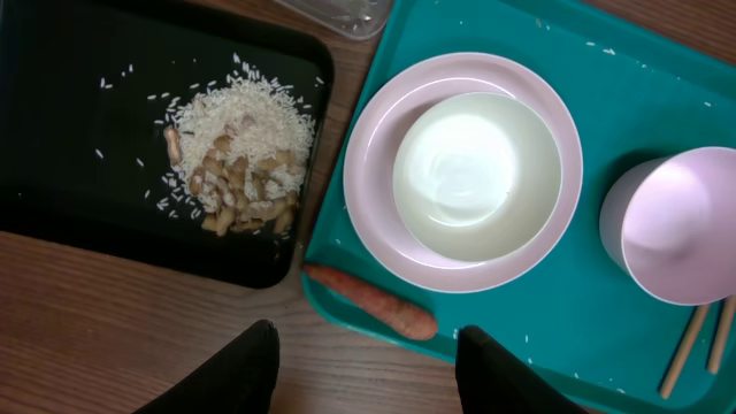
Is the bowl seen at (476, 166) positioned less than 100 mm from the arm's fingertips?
no
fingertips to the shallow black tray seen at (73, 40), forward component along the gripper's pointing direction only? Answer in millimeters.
238 mm
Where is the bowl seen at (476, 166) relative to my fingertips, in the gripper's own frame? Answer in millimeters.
86 mm to the right / 29 mm down / 213 mm forward
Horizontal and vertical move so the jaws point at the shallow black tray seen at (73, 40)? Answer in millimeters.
226 mm to the left / 63 mm up
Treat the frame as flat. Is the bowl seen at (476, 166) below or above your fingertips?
above
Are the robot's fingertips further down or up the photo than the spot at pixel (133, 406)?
up
